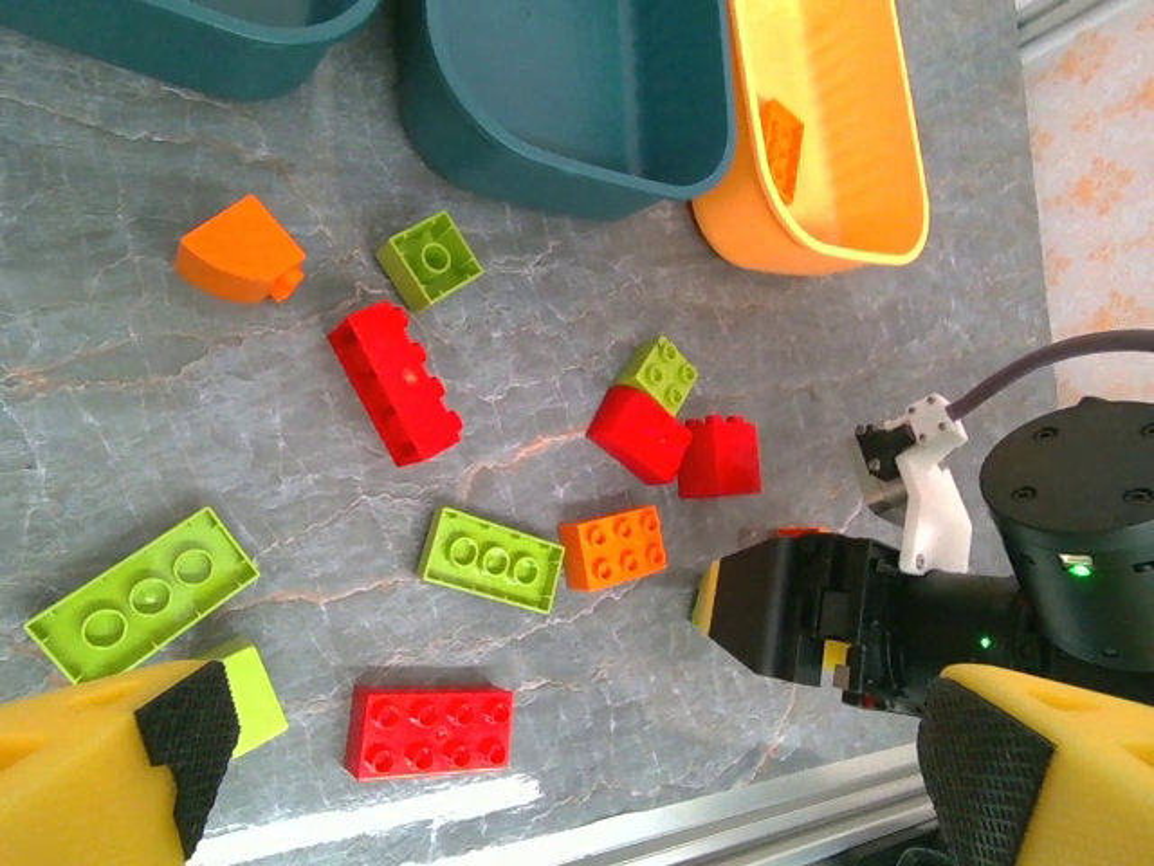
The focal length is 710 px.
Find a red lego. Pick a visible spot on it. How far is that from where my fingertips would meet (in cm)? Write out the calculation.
Where the fingertips would meet: at (577, 697), depth ≈ 9.4 cm
Red lego: at (383, 361), depth ≈ 27.6 cm
Forward = object depth - fingertip depth = 27.6 - 9.4 = 18.2 cm
Right of the fingertips ≈ -7.3 cm
Down from the fingertips ≈ -6.3 cm
Distance = √(forward² + right² + down²) = √(18.2² + (-7.3)² + (-6.3)²) = 20.6 cm
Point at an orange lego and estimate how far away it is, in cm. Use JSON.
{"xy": [238, 257], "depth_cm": 25.1}
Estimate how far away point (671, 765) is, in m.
0.36
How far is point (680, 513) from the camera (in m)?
0.39
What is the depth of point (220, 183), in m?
0.28
